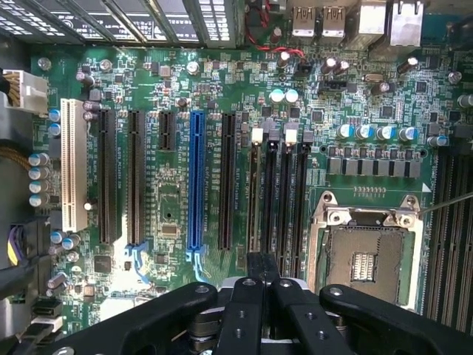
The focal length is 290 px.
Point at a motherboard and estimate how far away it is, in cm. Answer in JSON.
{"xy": [196, 159], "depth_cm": 18.8}
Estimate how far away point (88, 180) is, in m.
0.196
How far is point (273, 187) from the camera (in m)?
0.193
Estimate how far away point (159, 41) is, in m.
0.184
